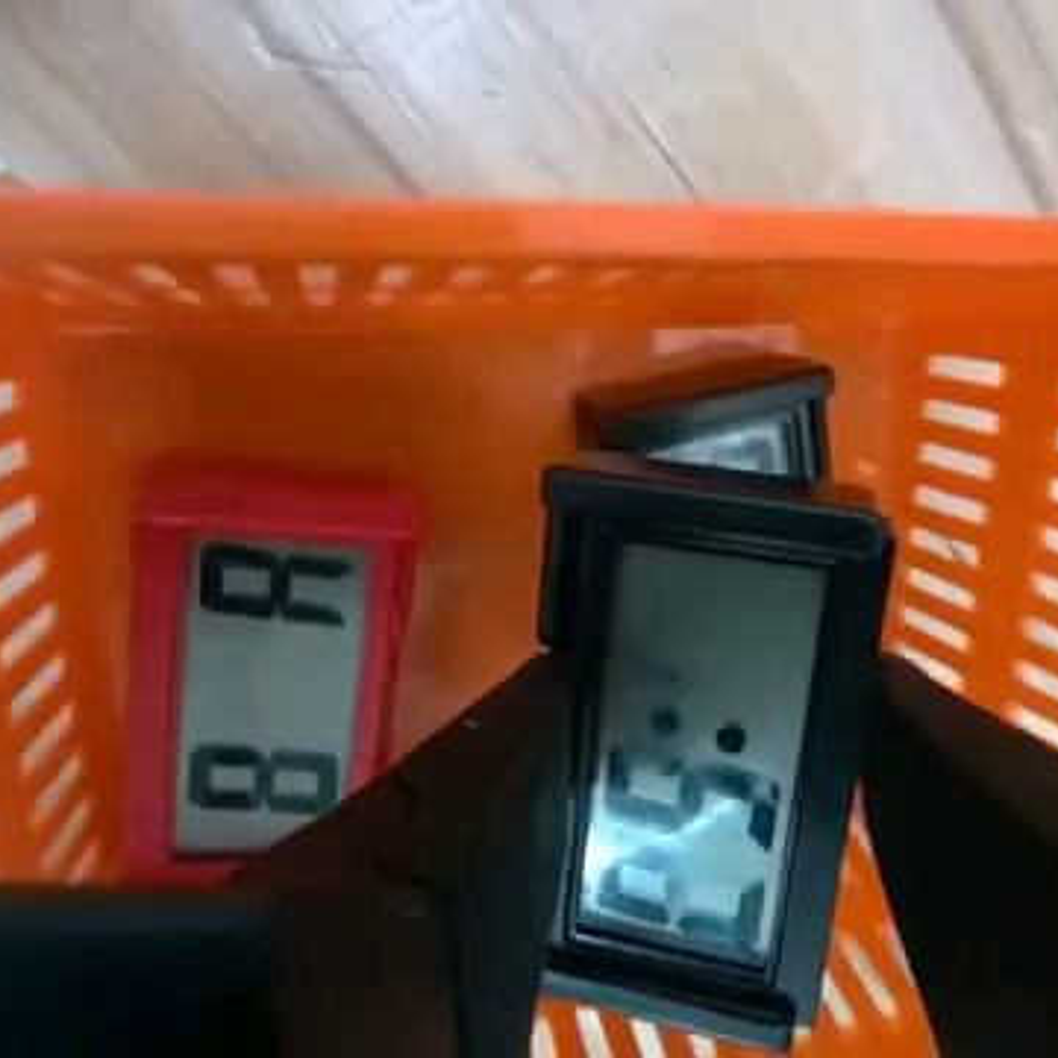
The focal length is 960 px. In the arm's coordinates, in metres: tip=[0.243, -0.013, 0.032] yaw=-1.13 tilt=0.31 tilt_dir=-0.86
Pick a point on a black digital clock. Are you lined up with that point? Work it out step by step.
Black digital clock: pixel (695, 747)
Where the gripper would land: (713, 693)
Error right in the image ≈ -0.005 m
Error up in the image ≈ -0.002 m
Image right, in the arm's axes = (cos(yaw), sin(yaw)) = (cos(-1.13), sin(-1.13)) = (0.427, -0.904)
Image up, in the arm's axes = (-sin(yaw), cos(yaw)) = (0.904, 0.427)
Move = error right · image right + error up · image up = -0.005 · (0.427, -0.904) + (-0.002) · (0.904, 0.427) = (-0.004, 0.004) m
New position = tip + move = (0.243, -0.013) + (-0.004, 0.004) = (0.239, -0.009) m
Distance to move = √((-0.004)² + 0.004²) = 0.006 m
Lined up (within 0.02 m)? 0.006 < 0.02, so yes
